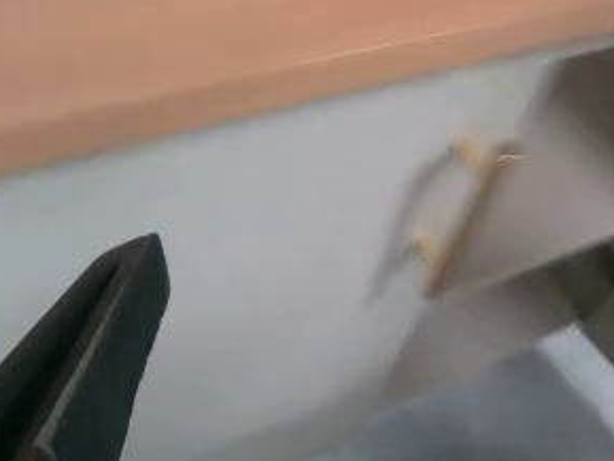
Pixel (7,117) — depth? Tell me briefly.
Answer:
Maybe 0.220 m.
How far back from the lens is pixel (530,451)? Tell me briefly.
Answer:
Roughly 0.987 m from the viewpoint.
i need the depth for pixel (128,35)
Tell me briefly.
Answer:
About 0.242 m from the camera.
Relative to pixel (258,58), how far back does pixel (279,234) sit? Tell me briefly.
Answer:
Just about 0.137 m.
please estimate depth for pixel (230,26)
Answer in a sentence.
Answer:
Pixel (230,26) sits about 0.251 m away.
